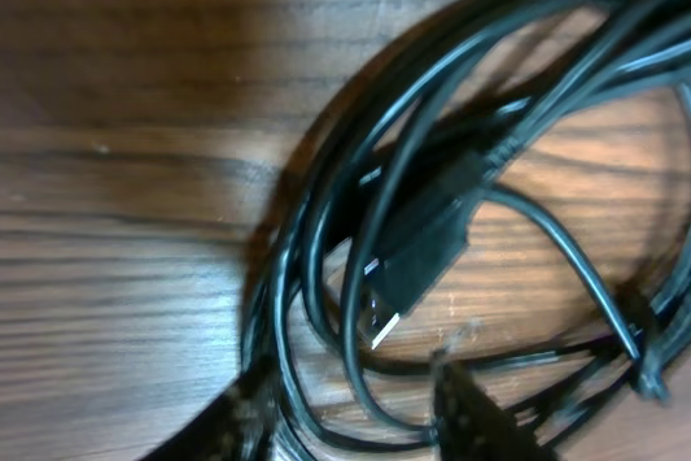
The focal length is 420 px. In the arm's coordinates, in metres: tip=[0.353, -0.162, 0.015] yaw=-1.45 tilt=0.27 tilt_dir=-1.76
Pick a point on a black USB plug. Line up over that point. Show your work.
Black USB plug: at (419, 255)
Going straight down, the gripper lands at: (344, 333)
Gap right in the picture ~ 0.019 m
Gap up in the picture ~ 0.021 m
Picture right, in the arm's axes = (cos(yaw), sin(yaw)) = (cos(-1.45), sin(-1.45)) = (0.121, -0.993)
Picture up, in the arm's axes = (-sin(yaw), cos(yaw)) = (0.993, 0.121)
Move = gap right * picture right + gap up * picture up = 0.019 * (0.121, -0.993) + 0.021 * (0.993, 0.121) = (0.023, -0.016) m
Goal = tip + move = (0.353, -0.162) + (0.023, -0.016) = (0.376, -0.178) m
Distance to move = sqrt(0.023**2 + (-0.016)**2) = 0.028 m
Lined up before moving (within 0.02 m)? 0.028 >= 0.02, so no
